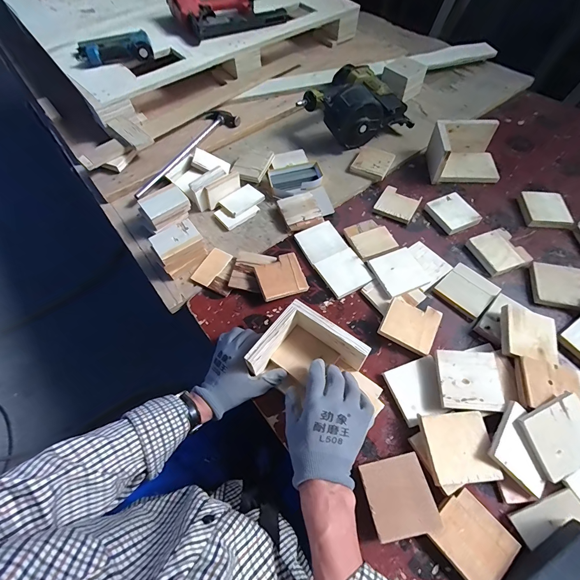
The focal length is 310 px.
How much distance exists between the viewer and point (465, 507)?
1.376 feet

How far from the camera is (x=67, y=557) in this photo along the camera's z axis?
0.246 metres

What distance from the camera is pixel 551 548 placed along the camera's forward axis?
38.1cm

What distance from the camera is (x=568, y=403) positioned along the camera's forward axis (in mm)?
440

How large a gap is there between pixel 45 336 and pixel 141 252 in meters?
0.817

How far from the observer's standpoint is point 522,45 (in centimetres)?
146.3

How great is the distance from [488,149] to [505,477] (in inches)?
29.25

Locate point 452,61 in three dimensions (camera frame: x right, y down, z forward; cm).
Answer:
(51.7, -72.8, 98.4)

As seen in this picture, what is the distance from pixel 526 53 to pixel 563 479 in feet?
6.147

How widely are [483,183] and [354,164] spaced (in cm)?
31.2

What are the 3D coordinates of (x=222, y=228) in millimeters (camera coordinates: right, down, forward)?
(-154, -140, 700)

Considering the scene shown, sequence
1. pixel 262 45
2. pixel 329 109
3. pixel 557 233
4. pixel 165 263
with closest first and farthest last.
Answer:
pixel 165 263 → pixel 557 233 → pixel 329 109 → pixel 262 45

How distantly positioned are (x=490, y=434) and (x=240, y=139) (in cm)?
85.1

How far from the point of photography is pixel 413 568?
1.328ft

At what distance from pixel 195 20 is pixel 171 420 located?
1060 millimetres

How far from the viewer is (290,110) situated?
0.893m

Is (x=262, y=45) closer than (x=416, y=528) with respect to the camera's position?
No

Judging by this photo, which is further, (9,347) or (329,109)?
(9,347)

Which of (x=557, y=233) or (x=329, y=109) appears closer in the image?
(x=557, y=233)

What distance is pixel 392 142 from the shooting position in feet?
2.723

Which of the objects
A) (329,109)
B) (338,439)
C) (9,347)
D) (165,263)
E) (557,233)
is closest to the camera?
(338,439)

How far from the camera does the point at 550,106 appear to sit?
891 mm

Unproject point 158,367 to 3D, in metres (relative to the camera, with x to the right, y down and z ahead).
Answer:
(-0.574, 0.338, 1.351)
